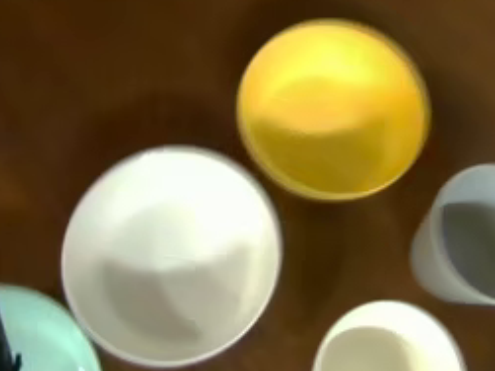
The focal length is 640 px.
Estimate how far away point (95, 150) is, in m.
0.421
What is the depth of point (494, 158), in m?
0.459
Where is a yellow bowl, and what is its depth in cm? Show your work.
Pixel: (332, 91)
Edges: (266, 43), (400, 177)
Span in pixels = sqrt((400 - 266)^2 + (177 - 43)^2) = 190 px
Real span ≈ 12.2 cm
Distance from the camera = focal length * real span / span in pixels = 640 * 12.2 / 190 = 41.1 cm
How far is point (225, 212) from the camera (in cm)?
41.0
